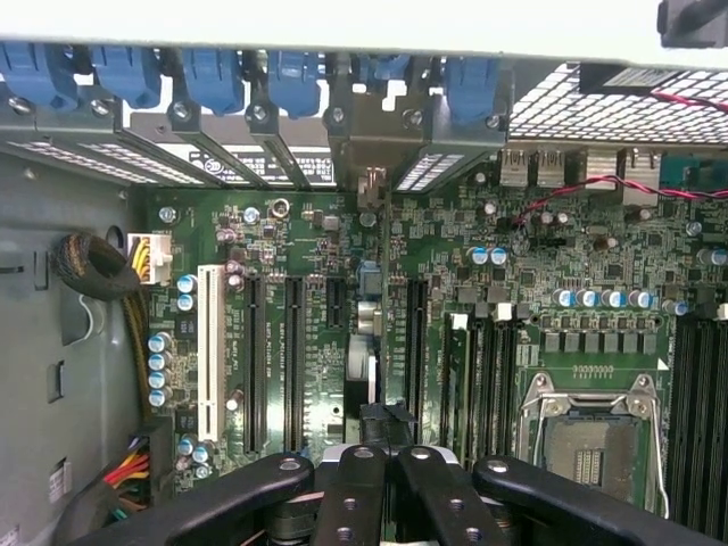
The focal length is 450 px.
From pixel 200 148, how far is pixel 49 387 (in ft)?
0.356

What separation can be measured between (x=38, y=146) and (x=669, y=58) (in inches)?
6.29

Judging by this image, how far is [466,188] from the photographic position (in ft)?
0.743

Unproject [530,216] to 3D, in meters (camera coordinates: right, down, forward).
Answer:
(0.085, -0.031, 0.227)

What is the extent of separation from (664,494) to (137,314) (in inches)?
11.33

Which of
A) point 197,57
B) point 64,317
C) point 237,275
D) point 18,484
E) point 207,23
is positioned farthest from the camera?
point 237,275

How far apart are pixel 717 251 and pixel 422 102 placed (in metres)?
0.203

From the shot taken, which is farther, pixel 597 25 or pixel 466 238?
pixel 466 238

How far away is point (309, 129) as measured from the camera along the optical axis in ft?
0.396

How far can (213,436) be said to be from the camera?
21.7 cm

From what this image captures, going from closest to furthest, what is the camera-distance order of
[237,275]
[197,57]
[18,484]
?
[197,57] → [18,484] → [237,275]

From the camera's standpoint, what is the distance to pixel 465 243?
0.751 ft

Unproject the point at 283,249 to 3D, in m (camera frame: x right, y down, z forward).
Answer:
(-0.040, -0.014, 0.226)

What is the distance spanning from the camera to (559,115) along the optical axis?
15.9cm

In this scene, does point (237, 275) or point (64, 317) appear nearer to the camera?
point (64, 317)

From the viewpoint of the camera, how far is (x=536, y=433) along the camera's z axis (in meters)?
0.212

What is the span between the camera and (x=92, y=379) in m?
0.191

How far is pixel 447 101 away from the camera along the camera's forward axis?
0.110m

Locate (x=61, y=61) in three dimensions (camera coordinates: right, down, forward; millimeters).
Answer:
(-71, -51, 105)

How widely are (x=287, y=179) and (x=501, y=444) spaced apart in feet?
0.566

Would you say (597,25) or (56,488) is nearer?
(597,25)

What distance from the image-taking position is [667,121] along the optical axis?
161 mm

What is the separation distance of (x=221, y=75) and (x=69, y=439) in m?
0.158
